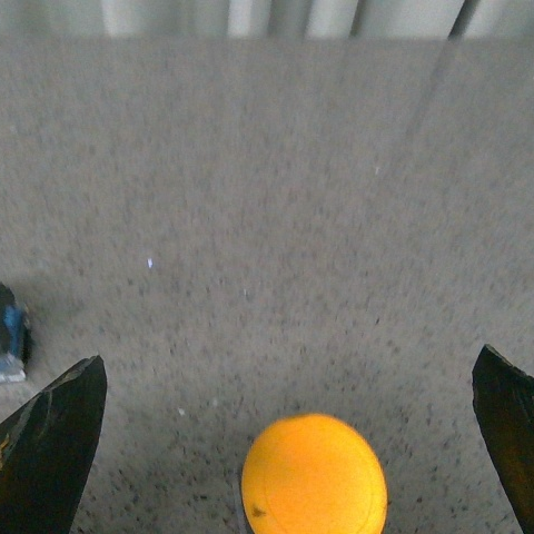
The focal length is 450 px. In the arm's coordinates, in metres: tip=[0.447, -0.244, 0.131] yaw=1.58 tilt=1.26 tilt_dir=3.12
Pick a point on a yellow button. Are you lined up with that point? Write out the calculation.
Yellow button: at (312, 475)
Spot straight below the gripper: (234, 487)
Gap right in the picture ~ 0.013 m
Gap up in the picture ~ -0.016 m, ignoring height (the point only appears above the landing spot because of the viewpoint)
Picture right, in the arm's axes = (cos(yaw), sin(yaw)) = (cos(1.58), sin(1.58)) = (-0.009, 1.000)
Picture up, in the arm's axes = (-sin(yaw), cos(yaw)) = (-1.000, -0.009)
Move = gap right * picture right + gap up * picture up = 0.013 * (-0.009, 1.000) + (-0.016) * (-1.000, -0.009) = (0.016, 0.013) m
Target = tip + move = (0.447, -0.244) + (0.016, 0.013) = (0.463, -0.231) m
Length of the move = sqrt(0.016**2 + 0.013**2) = 0.021 m
Lined up (within 0.02 m)? 0.021 >= 0.02, so no
